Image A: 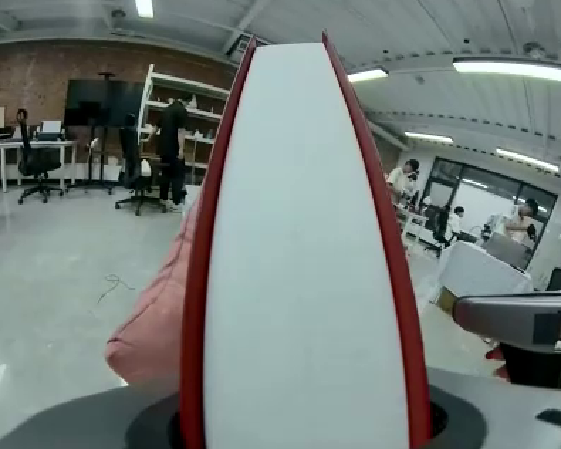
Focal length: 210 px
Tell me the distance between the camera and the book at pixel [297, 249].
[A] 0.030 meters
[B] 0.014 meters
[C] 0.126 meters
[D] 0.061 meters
[D] 0.061 meters
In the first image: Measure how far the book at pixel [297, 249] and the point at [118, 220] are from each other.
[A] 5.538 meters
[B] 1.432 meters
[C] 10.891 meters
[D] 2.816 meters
[D] 2.816 meters
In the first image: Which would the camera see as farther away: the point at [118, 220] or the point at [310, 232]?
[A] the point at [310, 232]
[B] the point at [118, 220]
[B] the point at [118, 220]
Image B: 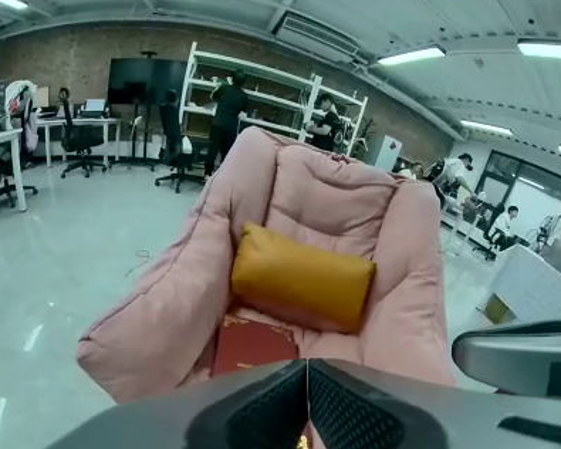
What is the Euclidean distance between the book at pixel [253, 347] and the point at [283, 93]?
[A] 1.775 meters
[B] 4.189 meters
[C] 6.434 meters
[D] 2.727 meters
[B] 4.189 meters
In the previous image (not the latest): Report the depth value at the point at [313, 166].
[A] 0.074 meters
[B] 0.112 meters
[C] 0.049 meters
[A] 0.074 meters
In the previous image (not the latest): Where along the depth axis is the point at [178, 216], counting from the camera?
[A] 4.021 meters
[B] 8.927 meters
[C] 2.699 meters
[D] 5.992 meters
[C] 2.699 meters
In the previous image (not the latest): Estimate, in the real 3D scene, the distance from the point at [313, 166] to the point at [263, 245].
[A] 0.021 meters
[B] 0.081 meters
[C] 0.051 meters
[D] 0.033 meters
[D] 0.033 meters
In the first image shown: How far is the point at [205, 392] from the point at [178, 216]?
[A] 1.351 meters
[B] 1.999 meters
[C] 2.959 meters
[C] 2.959 meters
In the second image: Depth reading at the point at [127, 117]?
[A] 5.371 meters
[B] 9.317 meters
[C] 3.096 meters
[C] 3.096 meters
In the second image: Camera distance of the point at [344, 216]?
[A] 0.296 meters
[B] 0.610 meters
[B] 0.610 meters
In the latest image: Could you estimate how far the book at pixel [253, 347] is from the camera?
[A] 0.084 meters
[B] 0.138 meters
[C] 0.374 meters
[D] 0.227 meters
[C] 0.374 meters
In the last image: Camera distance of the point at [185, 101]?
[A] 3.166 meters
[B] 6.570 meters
[A] 3.166 meters
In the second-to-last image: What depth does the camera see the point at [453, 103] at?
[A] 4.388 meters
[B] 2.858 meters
[B] 2.858 meters
